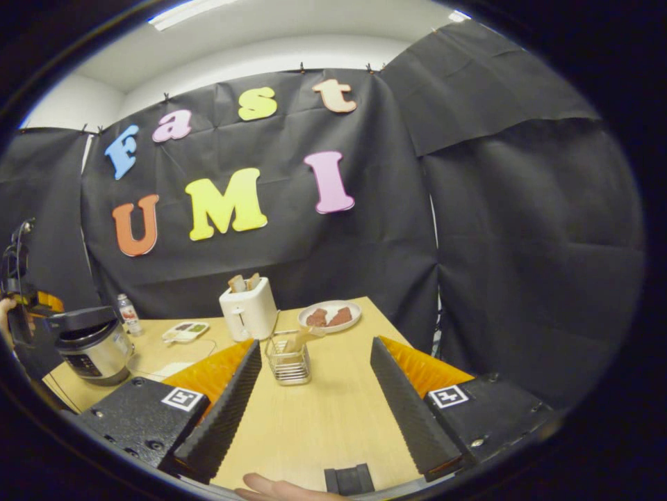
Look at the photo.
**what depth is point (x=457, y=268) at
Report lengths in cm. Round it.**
about 87 cm

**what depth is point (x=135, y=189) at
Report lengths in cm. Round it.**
about 74 cm

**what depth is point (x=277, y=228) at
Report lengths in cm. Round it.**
about 89 cm

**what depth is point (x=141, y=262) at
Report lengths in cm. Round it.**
about 76 cm

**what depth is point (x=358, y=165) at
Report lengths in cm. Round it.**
about 91 cm

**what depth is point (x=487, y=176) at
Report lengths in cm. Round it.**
about 62 cm

